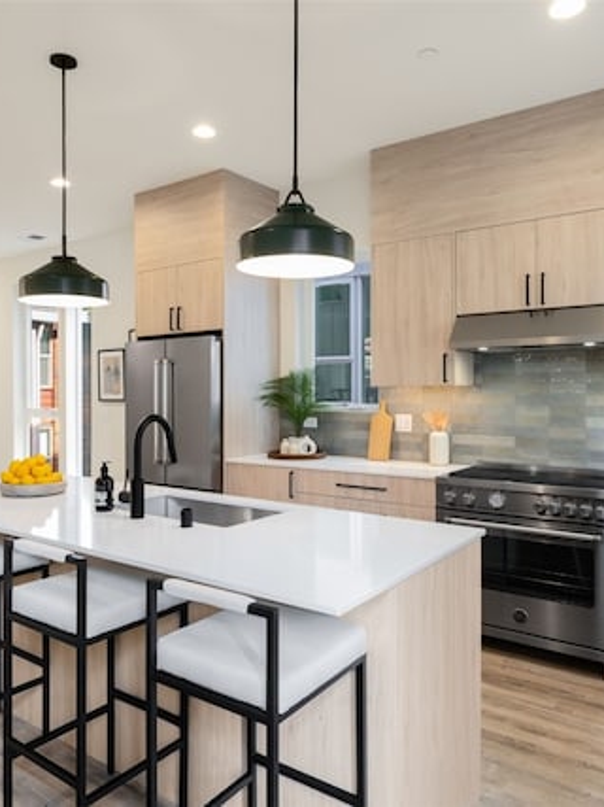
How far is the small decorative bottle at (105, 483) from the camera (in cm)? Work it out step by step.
Opposite edges: (103, 461), (104, 511)
Physical size ≈ 20.0 cm
Apparent size = sqrt((104 - 103)^2 + (511 - 461)^2) = 50 px
Focal length ≈ 640 px
Distance from the camera = focal length * physical size / apparent size = 640 * 20.0 / 50 = 256.0 cm
